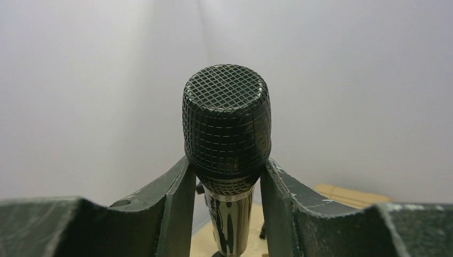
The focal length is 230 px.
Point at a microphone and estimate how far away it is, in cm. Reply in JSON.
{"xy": [225, 96], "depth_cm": 9.6}
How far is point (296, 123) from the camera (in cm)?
78.1
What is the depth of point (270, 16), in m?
0.709
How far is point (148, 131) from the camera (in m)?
0.802
